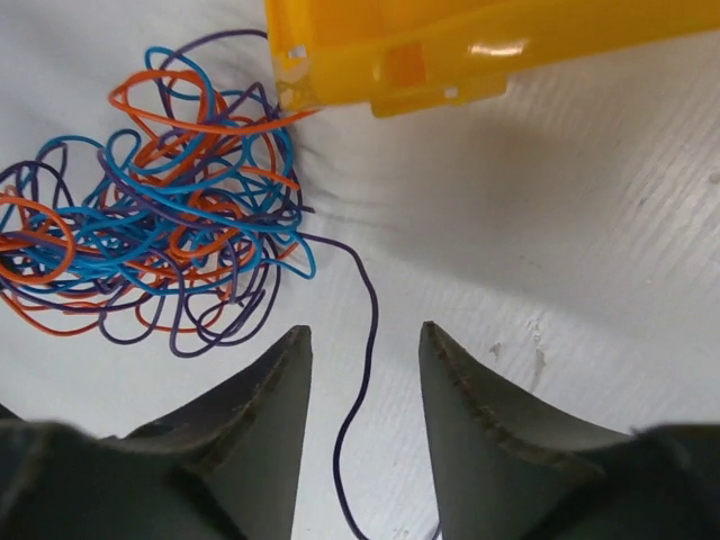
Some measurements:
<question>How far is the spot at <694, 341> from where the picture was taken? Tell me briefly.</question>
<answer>Roughly 15.0 centimeters from the viewpoint.</answer>
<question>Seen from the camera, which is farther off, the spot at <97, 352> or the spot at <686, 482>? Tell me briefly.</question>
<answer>The spot at <97, 352> is further.</answer>
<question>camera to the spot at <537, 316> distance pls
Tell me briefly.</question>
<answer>Roughly 16.8 centimeters.</answer>
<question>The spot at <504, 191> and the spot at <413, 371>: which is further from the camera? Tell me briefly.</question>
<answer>The spot at <413, 371>, it's more distant.</answer>
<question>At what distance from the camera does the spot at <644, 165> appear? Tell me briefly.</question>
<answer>13.9 centimeters.</answer>
